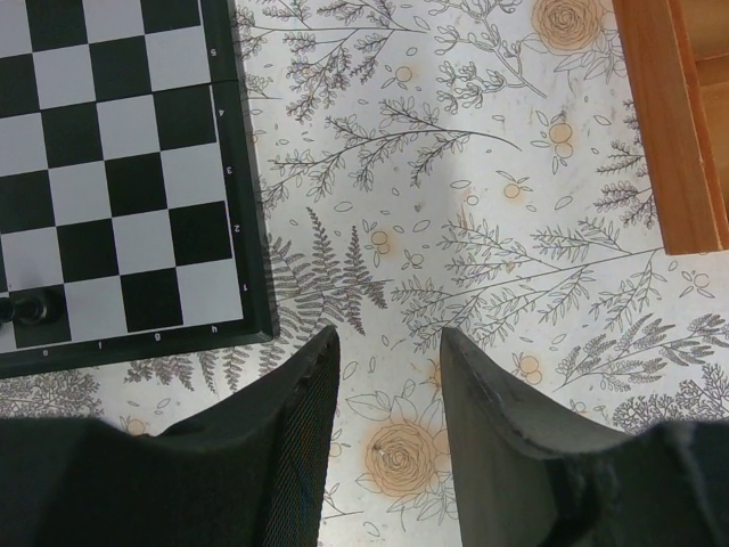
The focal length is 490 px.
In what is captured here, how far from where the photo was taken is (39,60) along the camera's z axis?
28.1cm

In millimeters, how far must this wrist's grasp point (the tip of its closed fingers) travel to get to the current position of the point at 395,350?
131

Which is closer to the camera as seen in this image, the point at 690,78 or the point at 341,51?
the point at 690,78

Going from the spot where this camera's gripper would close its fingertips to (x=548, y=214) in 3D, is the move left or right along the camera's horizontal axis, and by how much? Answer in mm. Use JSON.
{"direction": "right", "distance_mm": 95}

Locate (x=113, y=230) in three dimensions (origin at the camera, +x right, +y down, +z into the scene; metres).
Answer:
(-0.136, -0.023, 0.275)

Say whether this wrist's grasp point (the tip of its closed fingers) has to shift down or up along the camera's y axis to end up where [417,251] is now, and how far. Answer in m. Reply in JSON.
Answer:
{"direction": "up", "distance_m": 0.032}

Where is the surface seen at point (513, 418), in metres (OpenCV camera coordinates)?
(0.024, 0.023, 0.077)

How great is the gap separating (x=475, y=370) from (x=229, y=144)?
0.21 meters

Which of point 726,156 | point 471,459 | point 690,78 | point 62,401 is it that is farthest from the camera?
point 62,401

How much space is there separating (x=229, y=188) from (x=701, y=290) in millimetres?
265

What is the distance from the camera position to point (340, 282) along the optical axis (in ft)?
0.92

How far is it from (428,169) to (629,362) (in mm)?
156

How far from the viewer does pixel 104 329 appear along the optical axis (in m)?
0.28

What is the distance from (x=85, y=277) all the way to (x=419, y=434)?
0.20m

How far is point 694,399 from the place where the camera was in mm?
261

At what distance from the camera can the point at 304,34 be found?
0.28 meters

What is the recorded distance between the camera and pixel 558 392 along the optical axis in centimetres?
26.8

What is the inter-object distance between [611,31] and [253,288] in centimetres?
24.5

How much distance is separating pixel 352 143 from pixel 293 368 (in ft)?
0.65

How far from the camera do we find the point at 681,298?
0.26m

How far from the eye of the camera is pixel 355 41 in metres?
0.28

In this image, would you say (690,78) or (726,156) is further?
(726,156)

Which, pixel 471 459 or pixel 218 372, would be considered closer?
pixel 471 459

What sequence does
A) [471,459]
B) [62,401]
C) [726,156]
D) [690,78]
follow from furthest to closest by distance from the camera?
[62,401], [726,156], [690,78], [471,459]

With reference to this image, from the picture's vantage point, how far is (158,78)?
0.28 metres

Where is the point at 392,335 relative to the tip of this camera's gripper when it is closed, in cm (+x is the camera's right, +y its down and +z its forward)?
(0.8, 1.5, 12.9)

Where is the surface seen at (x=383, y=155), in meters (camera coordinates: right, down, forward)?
(0.011, -0.067, 0.279)
